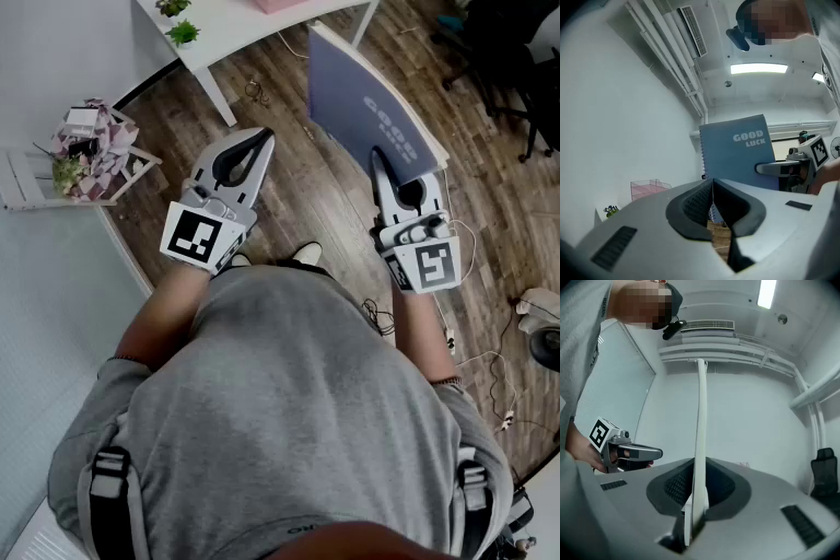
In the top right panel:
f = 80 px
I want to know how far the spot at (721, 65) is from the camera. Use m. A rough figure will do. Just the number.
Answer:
1.26
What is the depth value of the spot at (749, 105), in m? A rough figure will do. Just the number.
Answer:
1.94
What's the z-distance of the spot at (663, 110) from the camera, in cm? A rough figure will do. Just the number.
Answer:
128
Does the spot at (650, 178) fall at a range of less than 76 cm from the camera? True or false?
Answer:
False
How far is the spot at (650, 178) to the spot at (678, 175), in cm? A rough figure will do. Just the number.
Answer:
62
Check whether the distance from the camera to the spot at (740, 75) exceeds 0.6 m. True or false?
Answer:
True
